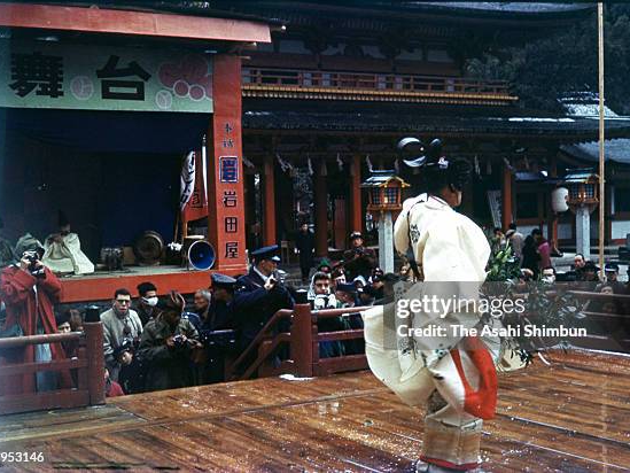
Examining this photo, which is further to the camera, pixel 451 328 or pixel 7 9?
pixel 7 9

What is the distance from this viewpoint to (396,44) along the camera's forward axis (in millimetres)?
23595

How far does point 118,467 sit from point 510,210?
19.6m

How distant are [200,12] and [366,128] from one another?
8.86m

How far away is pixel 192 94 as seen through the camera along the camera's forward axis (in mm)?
12481

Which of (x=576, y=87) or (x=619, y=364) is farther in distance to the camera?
(x=576, y=87)

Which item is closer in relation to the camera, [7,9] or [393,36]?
[7,9]

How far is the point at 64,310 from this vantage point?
10.1 m

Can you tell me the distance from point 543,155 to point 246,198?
9.34 m

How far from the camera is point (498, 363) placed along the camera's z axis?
5.02 meters

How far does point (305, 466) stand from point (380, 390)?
2.37 metres

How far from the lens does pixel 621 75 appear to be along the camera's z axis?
39.0 metres

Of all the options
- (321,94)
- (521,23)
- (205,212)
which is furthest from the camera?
(521,23)

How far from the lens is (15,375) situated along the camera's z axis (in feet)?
22.7

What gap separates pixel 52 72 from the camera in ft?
37.7

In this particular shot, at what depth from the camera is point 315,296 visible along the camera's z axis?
9000 mm

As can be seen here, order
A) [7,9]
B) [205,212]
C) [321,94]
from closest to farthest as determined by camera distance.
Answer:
[7,9], [205,212], [321,94]

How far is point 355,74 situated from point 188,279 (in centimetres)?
1186

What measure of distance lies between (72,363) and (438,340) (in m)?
3.71

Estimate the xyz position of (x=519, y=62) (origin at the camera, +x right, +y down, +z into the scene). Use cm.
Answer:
(967, -823, 3897)

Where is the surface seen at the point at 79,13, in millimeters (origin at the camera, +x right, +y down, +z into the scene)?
(-3174, -3012, 11145)

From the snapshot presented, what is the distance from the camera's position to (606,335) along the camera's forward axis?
951cm

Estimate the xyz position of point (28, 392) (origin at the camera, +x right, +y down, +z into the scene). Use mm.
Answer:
(-2487, 1348, 7164)
